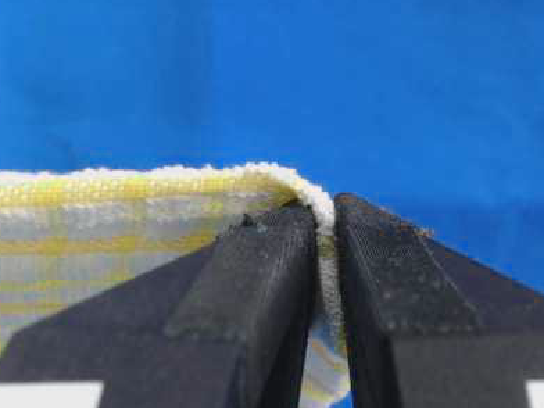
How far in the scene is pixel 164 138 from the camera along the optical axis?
31.6cm

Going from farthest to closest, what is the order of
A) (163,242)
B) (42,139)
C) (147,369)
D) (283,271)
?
(42,139)
(163,242)
(283,271)
(147,369)

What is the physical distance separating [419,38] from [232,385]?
279 mm

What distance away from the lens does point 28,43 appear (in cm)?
32.0

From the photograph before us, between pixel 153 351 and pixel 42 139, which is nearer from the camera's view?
pixel 153 351

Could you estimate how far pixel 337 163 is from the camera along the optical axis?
322 mm

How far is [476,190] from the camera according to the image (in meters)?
0.33

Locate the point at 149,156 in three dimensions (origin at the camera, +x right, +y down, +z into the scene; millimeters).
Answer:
(-43, -17, 313)

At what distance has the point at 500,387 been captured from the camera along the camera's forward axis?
86 millimetres

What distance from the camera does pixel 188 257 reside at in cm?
12.3

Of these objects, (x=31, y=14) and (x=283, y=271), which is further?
(x=31, y=14)

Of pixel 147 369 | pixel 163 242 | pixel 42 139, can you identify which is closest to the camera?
pixel 147 369

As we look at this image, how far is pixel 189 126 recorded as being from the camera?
319mm

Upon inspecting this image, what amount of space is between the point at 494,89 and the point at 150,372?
0.28 metres

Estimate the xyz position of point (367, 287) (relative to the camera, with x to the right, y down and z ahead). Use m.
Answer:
(0.012, 0.011, 0.112)

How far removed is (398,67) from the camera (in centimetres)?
34.1

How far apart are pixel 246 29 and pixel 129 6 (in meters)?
0.04

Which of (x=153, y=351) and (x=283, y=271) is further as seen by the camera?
(x=283, y=271)

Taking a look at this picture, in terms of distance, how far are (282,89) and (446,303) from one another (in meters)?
0.23

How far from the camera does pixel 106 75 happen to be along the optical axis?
1.051ft

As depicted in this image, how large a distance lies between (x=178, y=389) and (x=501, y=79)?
285mm

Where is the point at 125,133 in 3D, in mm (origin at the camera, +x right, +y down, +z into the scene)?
(-51, -25, 314)
